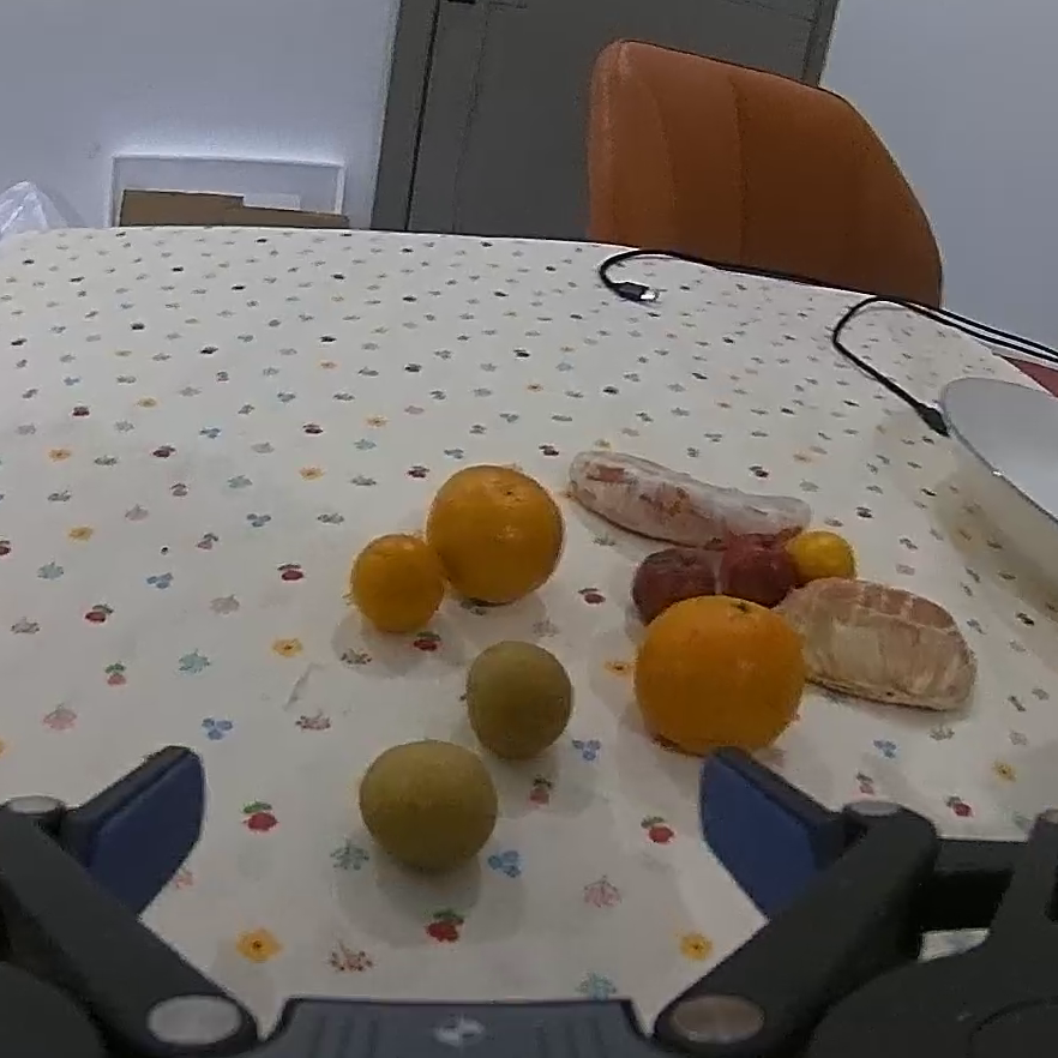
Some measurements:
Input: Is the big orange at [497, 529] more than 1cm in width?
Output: yes
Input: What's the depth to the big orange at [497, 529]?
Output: Its depth is about 0.244m.
